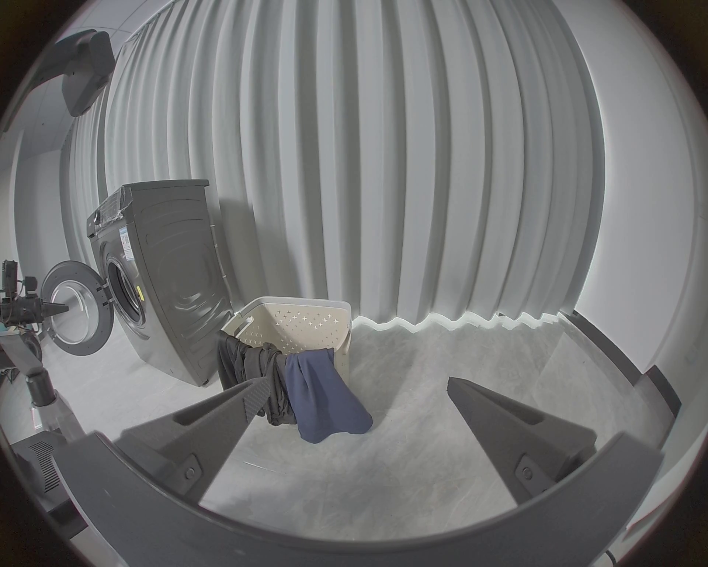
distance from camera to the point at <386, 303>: 37.9 inches
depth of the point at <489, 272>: 34.3 inches
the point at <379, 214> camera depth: 31.2 inches
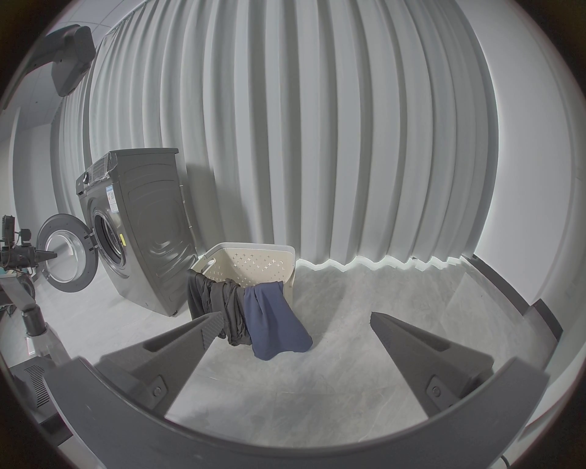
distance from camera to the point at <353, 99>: 25.3 inches
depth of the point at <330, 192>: 34.5 inches
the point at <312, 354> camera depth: 21.6 inches
